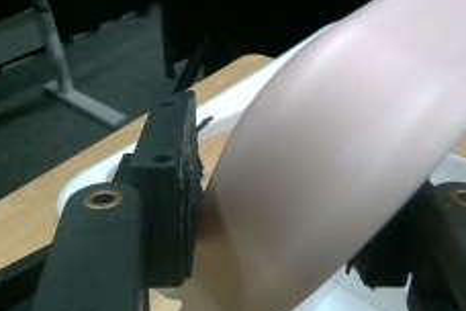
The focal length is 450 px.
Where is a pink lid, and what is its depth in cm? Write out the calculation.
Pixel: (366, 119)
Edge pixels: (304, 47), (433, 167)
Size in pixels = sqrt((433 - 304)^2 + (167 - 47)^2) = 176 px
Actual size: about 3.1 cm
Depth = focal length * actual size / size in pixels = 450 * 3.1 / 176 = 7.9 cm
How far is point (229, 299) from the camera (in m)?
0.092
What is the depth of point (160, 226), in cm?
8.4
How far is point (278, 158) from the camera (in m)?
0.079
